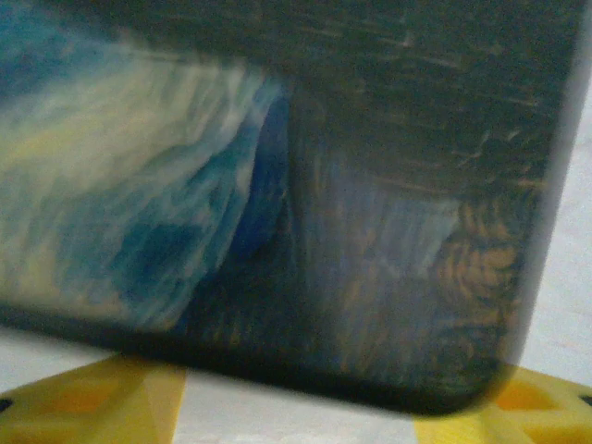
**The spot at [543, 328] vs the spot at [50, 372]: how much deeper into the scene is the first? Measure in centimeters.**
About 5.1 centimeters

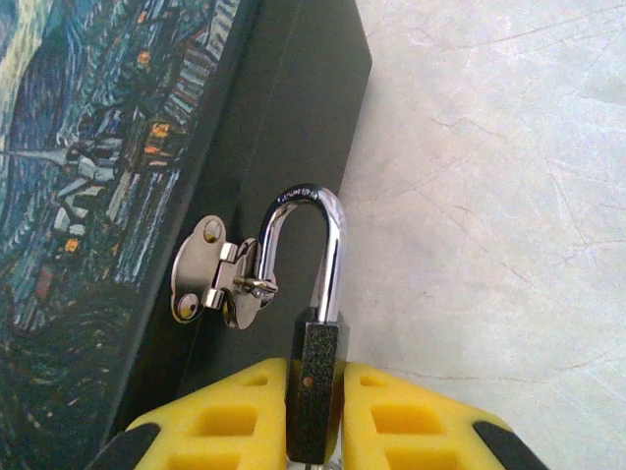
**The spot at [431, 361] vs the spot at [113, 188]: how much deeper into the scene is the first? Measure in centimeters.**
About 4.5 centimeters

